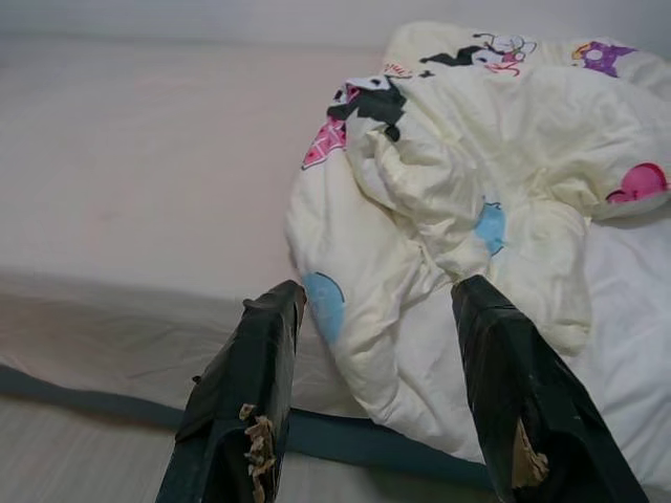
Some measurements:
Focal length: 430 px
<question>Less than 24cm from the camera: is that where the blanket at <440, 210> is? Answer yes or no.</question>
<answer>No.</answer>
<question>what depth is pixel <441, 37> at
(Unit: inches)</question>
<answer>37.7in.</answer>
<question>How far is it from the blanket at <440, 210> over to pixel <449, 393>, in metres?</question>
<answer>0.182m.</answer>
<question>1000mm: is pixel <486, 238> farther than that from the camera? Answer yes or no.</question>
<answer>No.</answer>
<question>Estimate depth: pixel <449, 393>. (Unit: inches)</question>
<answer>16.4in.</answer>
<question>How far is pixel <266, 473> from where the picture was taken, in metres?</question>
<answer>0.067m.</answer>
